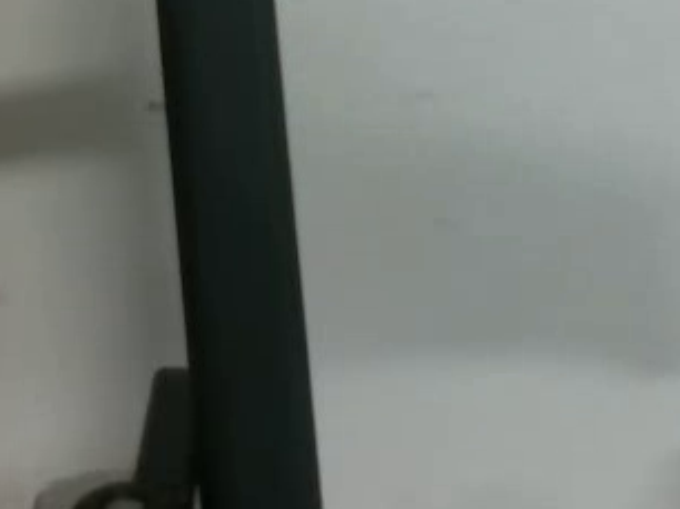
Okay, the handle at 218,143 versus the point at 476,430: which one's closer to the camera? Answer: handle at 218,143
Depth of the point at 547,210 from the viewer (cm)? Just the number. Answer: 24.5
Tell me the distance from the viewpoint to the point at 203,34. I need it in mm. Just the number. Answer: 133
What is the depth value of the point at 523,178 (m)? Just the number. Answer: 0.245
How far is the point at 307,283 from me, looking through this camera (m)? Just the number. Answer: 0.245
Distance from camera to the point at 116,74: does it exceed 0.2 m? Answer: Yes.
